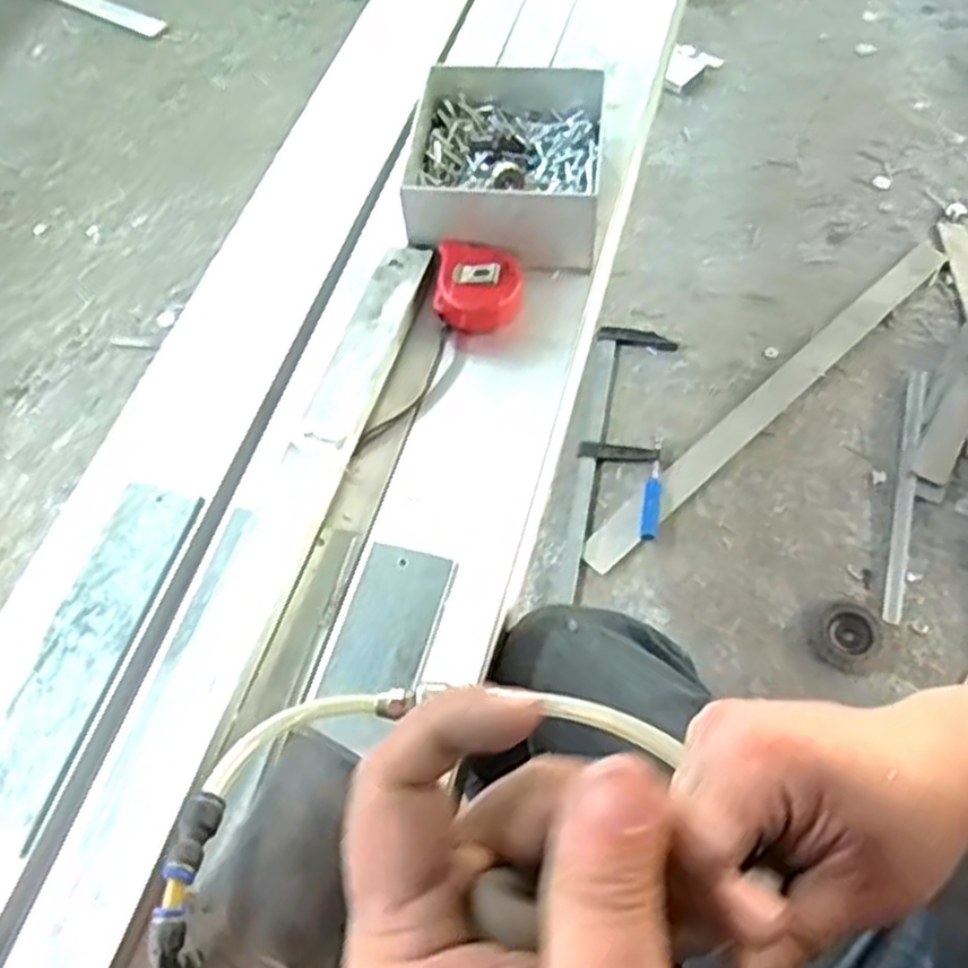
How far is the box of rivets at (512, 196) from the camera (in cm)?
70.2
